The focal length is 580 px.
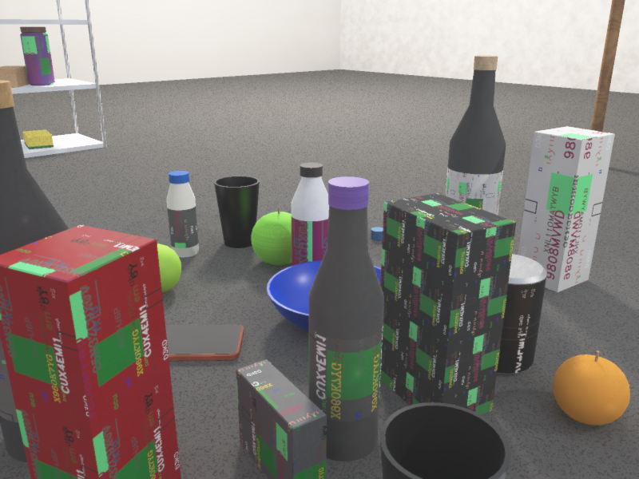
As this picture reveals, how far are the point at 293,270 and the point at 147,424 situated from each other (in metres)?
0.374

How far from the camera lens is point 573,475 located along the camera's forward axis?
46.5 centimetres

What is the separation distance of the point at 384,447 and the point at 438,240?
19.1 centimetres

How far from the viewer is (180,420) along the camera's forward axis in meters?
0.528

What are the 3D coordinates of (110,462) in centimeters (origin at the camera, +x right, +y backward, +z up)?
(-13.1, -36.3, -14.0)

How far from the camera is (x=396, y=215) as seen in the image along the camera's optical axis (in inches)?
20.28

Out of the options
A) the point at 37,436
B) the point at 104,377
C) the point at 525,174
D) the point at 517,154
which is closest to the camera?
the point at 104,377

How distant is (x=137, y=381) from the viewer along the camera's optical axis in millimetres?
375

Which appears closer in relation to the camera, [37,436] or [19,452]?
[37,436]

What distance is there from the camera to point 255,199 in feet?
3.013

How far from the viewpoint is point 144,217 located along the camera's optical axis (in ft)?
3.543

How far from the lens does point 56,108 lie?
2.444m

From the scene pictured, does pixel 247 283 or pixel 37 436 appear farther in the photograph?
pixel 247 283

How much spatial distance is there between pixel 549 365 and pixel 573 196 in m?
0.236

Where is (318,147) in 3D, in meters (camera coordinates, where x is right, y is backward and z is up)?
(-0.004, -1.700, 0.272)

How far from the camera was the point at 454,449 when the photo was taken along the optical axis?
1.219ft

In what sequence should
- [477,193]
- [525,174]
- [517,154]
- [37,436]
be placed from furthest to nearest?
[517,154], [525,174], [477,193], [37,436]

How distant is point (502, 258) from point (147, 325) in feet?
0.948

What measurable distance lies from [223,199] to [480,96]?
0.409 metres

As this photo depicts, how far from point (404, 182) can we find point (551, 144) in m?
0.590

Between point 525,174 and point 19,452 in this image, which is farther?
point 525,174

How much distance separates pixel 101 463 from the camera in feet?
1.165

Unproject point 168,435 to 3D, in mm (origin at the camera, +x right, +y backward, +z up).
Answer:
(-108, -415, -141)
